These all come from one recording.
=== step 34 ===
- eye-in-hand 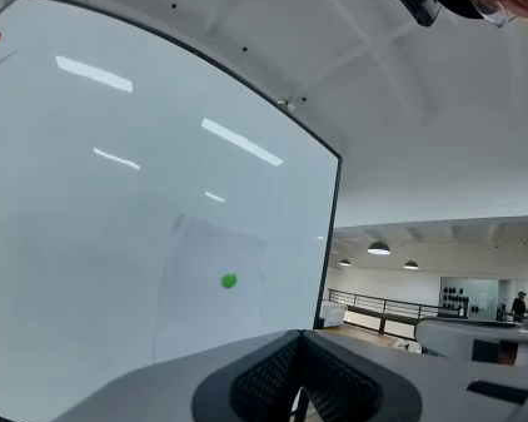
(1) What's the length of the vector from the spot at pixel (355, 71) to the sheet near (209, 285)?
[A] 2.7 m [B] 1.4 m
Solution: [A] 2.7 m
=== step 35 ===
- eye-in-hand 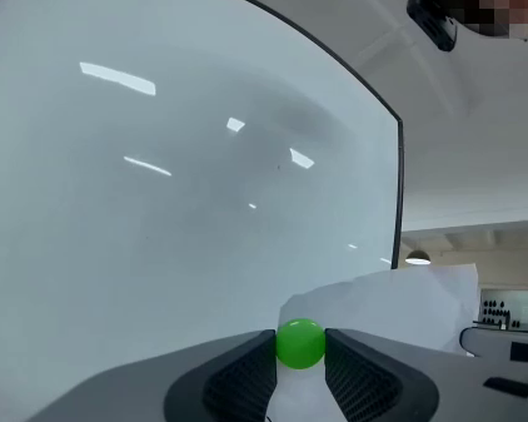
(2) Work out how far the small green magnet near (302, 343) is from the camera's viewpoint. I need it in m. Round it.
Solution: 0.1 m.
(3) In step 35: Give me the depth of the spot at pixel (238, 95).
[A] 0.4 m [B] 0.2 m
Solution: [B] 0.2 m
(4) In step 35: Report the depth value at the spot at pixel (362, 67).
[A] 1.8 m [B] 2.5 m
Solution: [A] 1.8 m
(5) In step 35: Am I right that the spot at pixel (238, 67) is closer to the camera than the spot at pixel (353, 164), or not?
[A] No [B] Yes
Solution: [B] Yes
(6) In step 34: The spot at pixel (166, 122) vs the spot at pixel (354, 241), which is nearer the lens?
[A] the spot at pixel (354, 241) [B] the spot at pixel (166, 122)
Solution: [B] the spot at pixel (166, 122)
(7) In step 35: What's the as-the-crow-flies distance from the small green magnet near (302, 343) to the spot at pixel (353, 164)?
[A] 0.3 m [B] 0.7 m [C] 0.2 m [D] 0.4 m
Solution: [A] 0.3 m
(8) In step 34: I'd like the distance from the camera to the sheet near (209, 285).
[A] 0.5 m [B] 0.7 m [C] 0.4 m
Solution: [C] 0.4 m
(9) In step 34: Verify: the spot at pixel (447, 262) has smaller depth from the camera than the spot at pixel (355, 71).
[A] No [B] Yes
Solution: [A] No
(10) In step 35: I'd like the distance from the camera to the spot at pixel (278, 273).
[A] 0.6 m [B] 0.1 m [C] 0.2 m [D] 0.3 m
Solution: [C] 0.2 m
